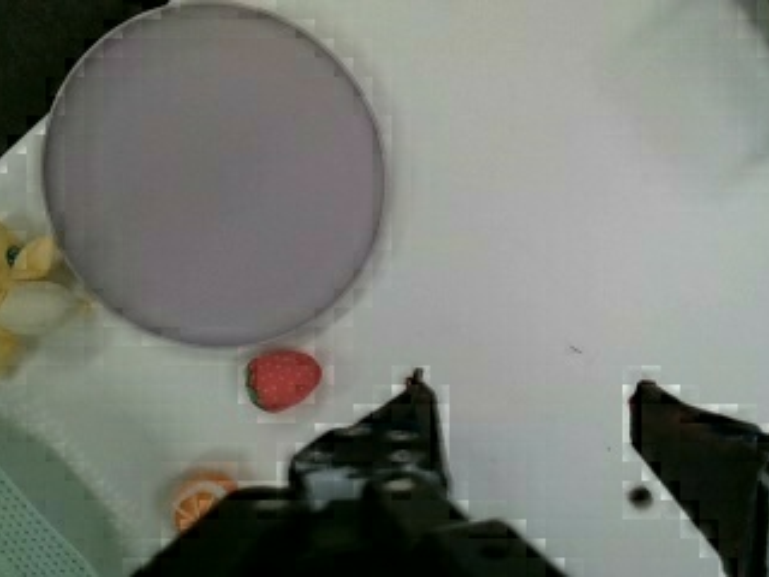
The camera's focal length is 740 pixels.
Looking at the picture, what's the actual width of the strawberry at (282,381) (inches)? Side to side, the width of the strawberry at (282,381) is about 2.0 in.
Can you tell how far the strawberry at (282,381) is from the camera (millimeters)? Seen from the camera, the strawberry at (282,381) lies at a depth of 488 mm.
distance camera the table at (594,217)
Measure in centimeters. The table at (594,217) appears at a camera distance of 51.1 cm.
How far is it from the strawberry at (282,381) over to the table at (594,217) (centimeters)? The real-world distance between the strawberry at (282,381) and the table at (594,217) is approximately 24.0 cm.
